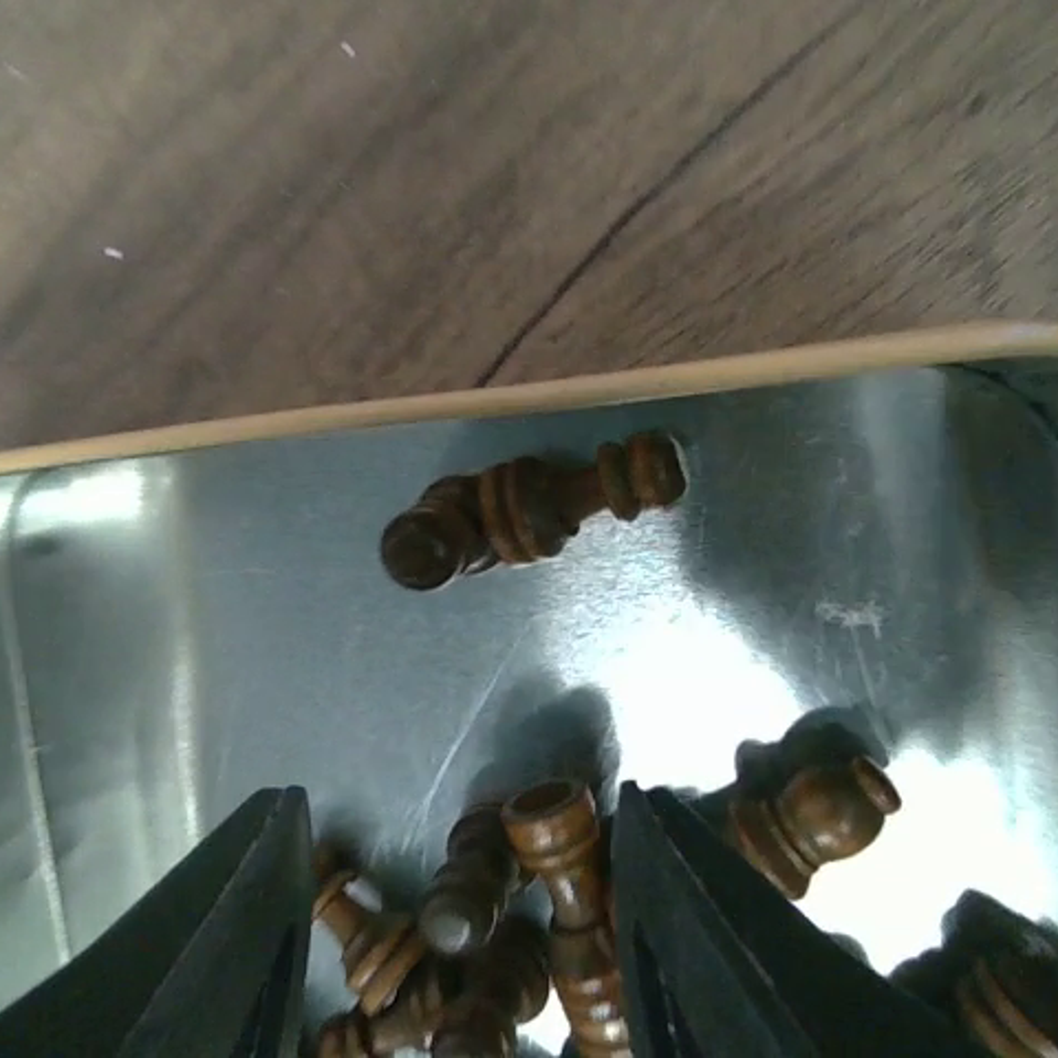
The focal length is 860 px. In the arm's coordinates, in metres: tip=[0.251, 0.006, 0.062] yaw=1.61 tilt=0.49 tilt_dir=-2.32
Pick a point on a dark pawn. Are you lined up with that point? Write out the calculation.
Dark pawn: at (508, 975)
Where the gripper would land: (559, 723)
Error right in the picture ≈ -0.004 m
Error up in the picture ≈ -0.037 m
Picture right, in the arm's axes = (cos(yaw), sin(yaw)) = (cos(1.61), sin(1.61)) = (-0.039, 0.999)
Picture up, in the arm's axes = (-sin(yaw), cos(yaw)) = (-0.999, -0.039)
Move = error right × picture right + error up × picture up = -0.004 × (-0.039, 0.999) + (-0.037) × (-0.999, -0.039) = (0.037, -0.003) m
Goal = tip + move = (0.251, 0.006) + (0.037, -0.003) = (0.288, 0.003) m
Length of the move = √(0.037² + (-0.003)²) = 0.037 m
Lined up (within 0.02 m)? 0.037 ≥ 0.02, so no
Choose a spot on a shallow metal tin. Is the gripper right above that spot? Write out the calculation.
Shallow metal tin: at (34, 662)
Where the gripper would land: (559, 723)
Error right in the picture ≈ -0.111 m
Error up in the picture ≈ -0.002 m
Picture right, in the arm's axes = (cos(yaw), sin(yaw)) = (cos(1.61), sin(1.61)) = (-0.039, 0.999)
Picture up, in the arm's axes = (-sin(yaw), cos(yaw)) = (-0.999, -0.039)
Move = error right × picture right + error up × picture up = -0.111 × (-0.039, 0.999) + (-0.002) × (-0.999, -0.039) = (0.006, -0.111) m
Goal = tip + move = (0.251, 0.006) + (0.006, -0.111) = (0.257, -0.105) m
Length of the move = √(0.006² + (-0.111)²) = 0.111 m
Lined up (within 0.02 m)? 0.111 ≥ 0.02, so no
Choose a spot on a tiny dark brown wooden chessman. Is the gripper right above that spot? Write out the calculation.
Tiny dark brown wooden chessman: at (463, 902)
Where the gripper would land: (559, 723)
Error right in the picture ≈ -0.009 m
Error up in the picture ≈ -0.022 m
Picture right, in the arm's axes = (cos(yaw), sin(yaw)) = (cos(1.61), sin(1.61)) = (-0.039, 0.999)
Picture up, in the arm's axes = (-sin(yaw), cos(yaw)) = (-0.999, -0.039)
Move = error right × picture right + error up × picture up = -0.009 × (-0.039, 0.999) + (-0.022) × (-0.999, -0.039) = (0.022, -0.008) m
Goal = tip + move = (0.251, 0.006) + (0.022, -0.008) = (0.273, -0.002) m
Length of the move = √(0.022² + (-0.008)²) = 0.023 m
Lined up (within 0.02 m)? 0.023 ≥ 0.02, so no
